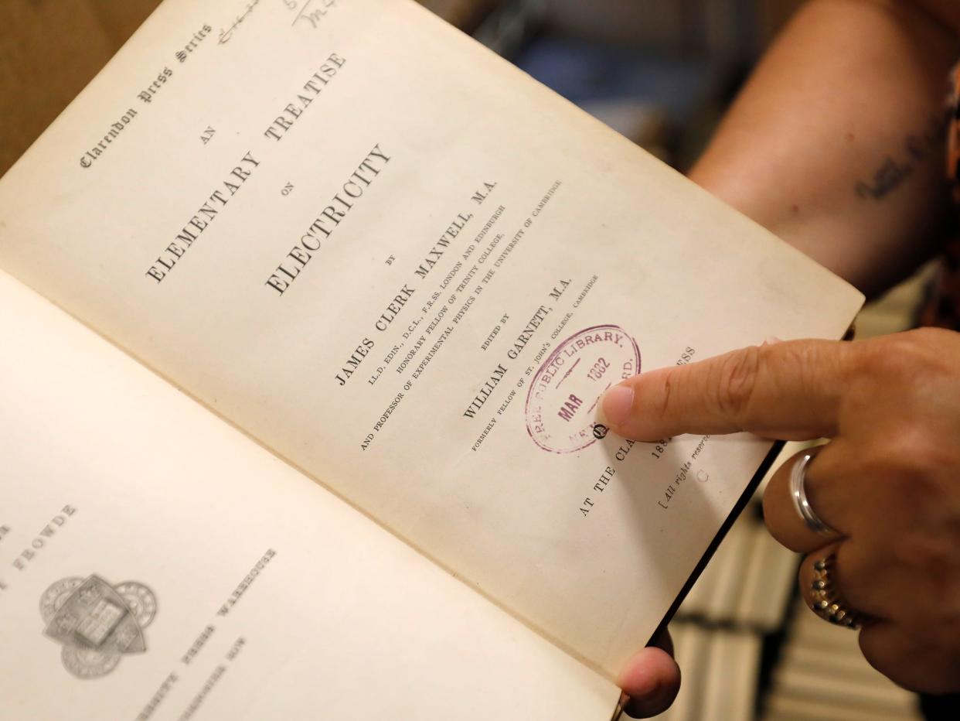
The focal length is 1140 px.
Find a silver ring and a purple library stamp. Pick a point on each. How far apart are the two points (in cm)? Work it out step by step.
Silver ring: at (801, 498), depth ~ 32.3 cm
Purple library stamp: at (578, 387), depth ~ 33.0 cm
Difference in the image plane ~ 7.0 cm
Depth difference = 33.0 - 32.3 = 0.7 cm
Straight-line distance = sqrt(difference in the image plane**2 + depth difference**2) = sqrt(7.0**2 + 0.7**2) = 7.0 cm
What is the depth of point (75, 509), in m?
0.292
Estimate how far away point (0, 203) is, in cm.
31.3
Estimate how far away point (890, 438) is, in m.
0.296
